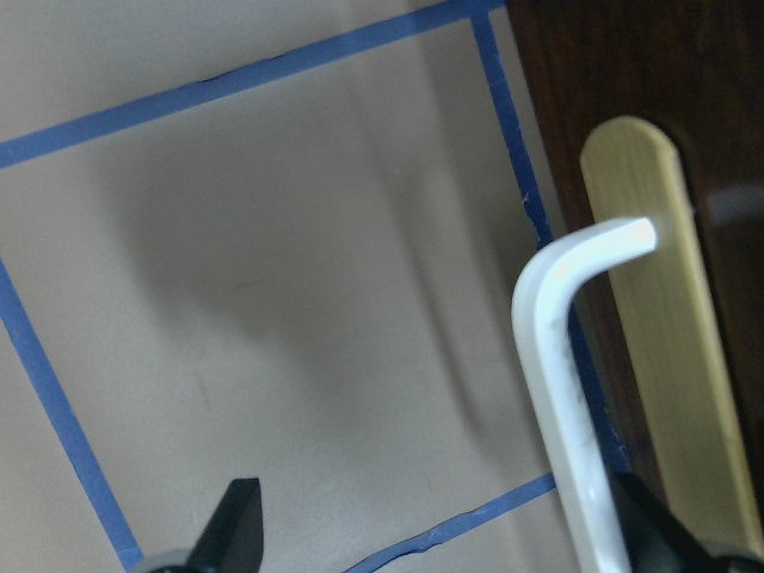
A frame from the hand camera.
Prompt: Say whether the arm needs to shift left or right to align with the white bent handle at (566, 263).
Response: Pretty sure it's right.

